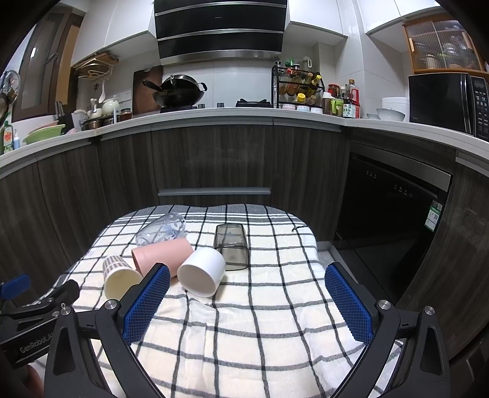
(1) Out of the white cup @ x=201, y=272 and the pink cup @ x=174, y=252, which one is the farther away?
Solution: pink cup
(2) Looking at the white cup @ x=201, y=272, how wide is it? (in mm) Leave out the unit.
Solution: 63
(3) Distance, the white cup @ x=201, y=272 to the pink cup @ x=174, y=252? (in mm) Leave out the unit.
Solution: 75
